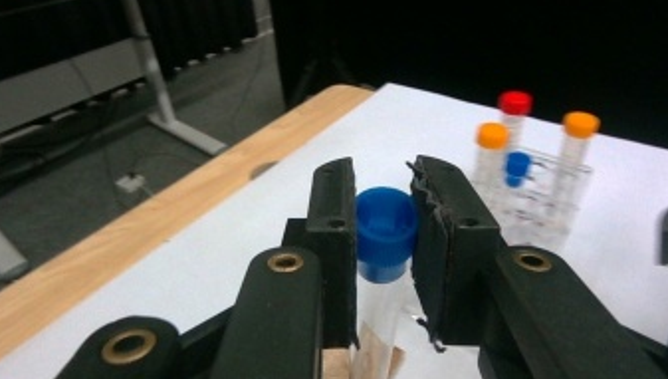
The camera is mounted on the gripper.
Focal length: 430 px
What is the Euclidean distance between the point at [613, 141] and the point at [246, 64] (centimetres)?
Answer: 218.0 centimetres
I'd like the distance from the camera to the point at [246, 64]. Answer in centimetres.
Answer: 240.6 centimetres
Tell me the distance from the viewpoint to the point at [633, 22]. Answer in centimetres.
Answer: 72.9 centimetres
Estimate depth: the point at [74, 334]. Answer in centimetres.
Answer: 33.2 centimetres
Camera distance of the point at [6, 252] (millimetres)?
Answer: 1284 millimetres
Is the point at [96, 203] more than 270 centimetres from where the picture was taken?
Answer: Nope
